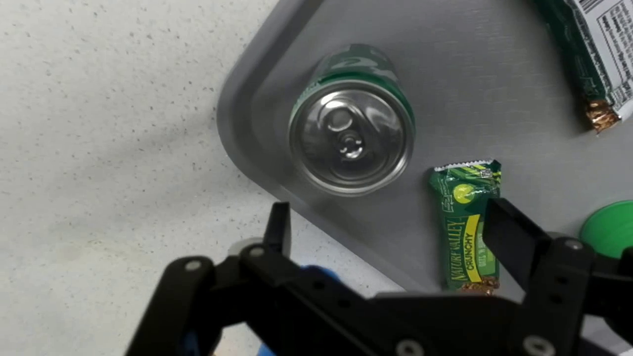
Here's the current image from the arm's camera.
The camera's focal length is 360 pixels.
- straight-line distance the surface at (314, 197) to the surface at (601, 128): 19.8 cm
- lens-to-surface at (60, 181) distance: 30.8 cm
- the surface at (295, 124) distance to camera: 15.6 cm
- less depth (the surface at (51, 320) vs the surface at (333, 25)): the surface at (333, 25)
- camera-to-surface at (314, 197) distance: 28.6 cm
